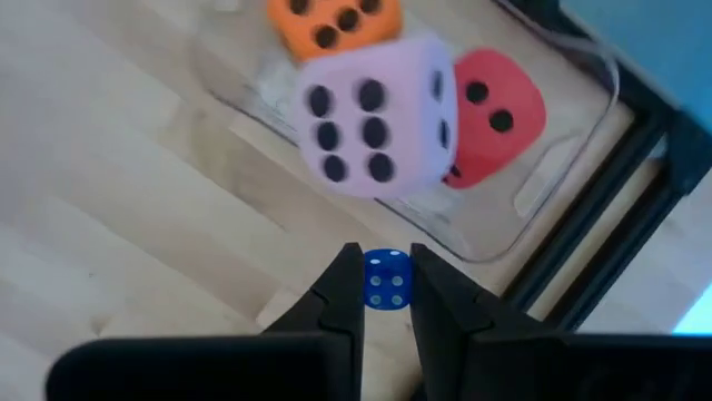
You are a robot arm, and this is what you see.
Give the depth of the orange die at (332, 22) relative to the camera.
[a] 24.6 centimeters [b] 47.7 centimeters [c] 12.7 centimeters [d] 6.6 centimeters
a
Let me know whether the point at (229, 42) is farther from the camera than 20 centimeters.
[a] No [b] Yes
b
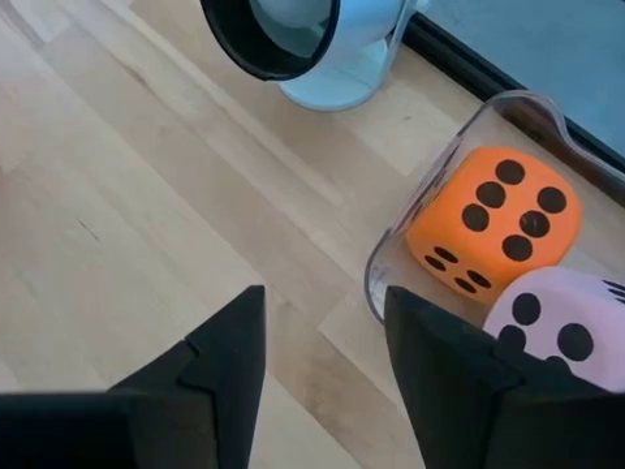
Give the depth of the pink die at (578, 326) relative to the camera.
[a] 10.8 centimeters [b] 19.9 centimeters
b
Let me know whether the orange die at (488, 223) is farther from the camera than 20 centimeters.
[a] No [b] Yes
b
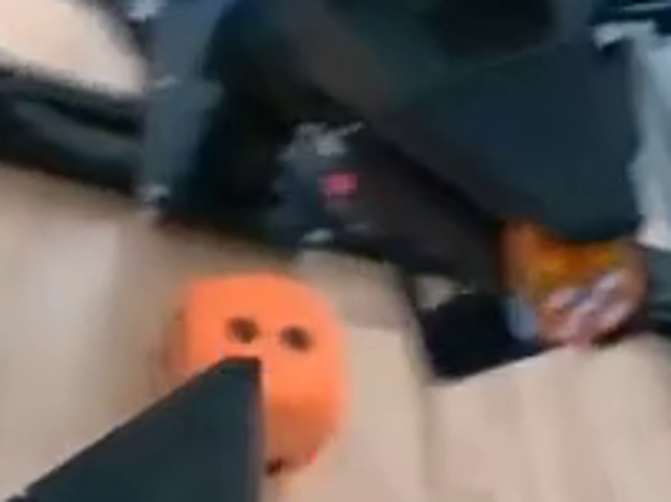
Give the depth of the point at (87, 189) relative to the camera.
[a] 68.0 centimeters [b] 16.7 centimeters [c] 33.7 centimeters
a
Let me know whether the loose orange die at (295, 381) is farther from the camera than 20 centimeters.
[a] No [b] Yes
b
